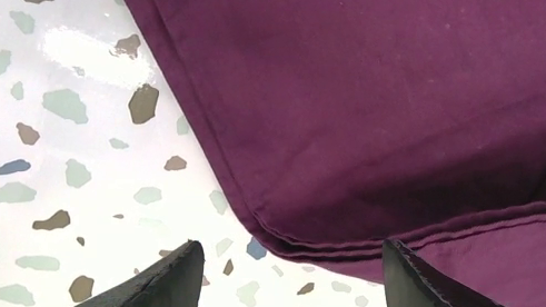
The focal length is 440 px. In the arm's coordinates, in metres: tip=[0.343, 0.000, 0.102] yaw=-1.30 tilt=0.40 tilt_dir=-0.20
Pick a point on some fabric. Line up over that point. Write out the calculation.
Fabric: at (383, 70)
Where the gripper would land: (267, 143)
Gap right in the image: about 0.060 m
Gap up in the image: about 0.036 m
Image right, in the arm's axes = (cos(yaw), sin(yaw)) = (cos(-1.30), sin(-1.30)) = (0.267, -0.964)
Image up, in the arm's axes = (-sin(yaw), cos(yaw)) = (0.964, 0.267)
Move = gap right * image right + gap up * image up = 0.060 * (0.267, -0.964) + 0.036 * (0.964, 0.267) = (0.051, -0.048) m
New position = tip + move = (0.343, 0.000) + (0.051, -0.048) = (0.394, -0.048) m
Length of the move = sqrt(0.051^2 + (-0.048)^2) = 0.070 m
Lined up before moving (within 0.02 m)? 0.070 >= 0.02, so no
